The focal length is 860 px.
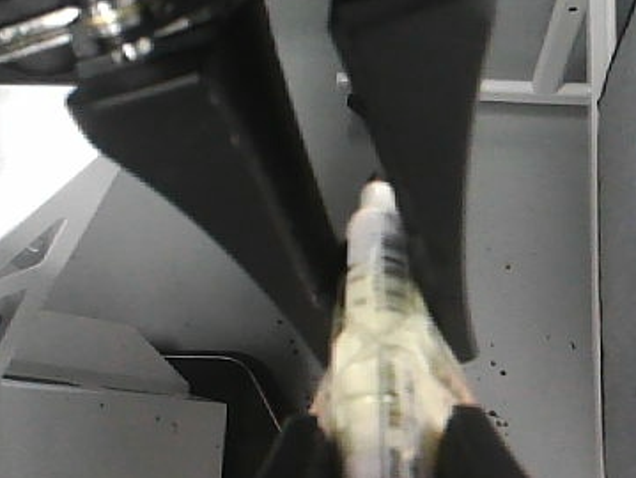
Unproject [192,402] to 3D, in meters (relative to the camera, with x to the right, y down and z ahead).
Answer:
(-0.125, 0.163, 0.878)

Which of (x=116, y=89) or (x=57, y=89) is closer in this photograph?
(x=116, y=89)

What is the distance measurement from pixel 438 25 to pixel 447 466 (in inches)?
2.15

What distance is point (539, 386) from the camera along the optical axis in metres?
1.110

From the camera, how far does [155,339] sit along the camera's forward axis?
3.896 ft

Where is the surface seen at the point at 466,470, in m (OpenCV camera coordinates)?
(0.016, 0.026, 0.095)

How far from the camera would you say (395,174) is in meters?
0.125

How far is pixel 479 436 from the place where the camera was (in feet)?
0.340

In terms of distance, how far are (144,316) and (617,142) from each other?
74.3 centimetres

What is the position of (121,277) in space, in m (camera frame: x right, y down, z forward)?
(-0.270, 0.053, 1.224)

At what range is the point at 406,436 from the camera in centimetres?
10.8

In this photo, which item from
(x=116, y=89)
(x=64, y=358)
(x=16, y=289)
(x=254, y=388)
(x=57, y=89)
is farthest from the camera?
(x=254, y=388)

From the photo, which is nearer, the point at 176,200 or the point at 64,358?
the point at 176,200

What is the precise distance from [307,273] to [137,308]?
1.097 m

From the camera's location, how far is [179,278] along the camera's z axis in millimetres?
1216

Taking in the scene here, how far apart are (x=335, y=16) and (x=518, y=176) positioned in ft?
3.748

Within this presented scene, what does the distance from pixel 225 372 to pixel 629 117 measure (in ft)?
1.929

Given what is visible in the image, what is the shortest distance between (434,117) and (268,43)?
51mm

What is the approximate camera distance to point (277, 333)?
3.856 feet

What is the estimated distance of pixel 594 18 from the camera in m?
0.826

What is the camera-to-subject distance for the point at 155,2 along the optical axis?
119 millimetres

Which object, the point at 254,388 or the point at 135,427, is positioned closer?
the point at 135,427

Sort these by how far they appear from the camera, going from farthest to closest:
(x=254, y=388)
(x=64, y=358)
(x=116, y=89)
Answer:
(x=254, y=388), (x=64, y=358), (x=116, y=89)
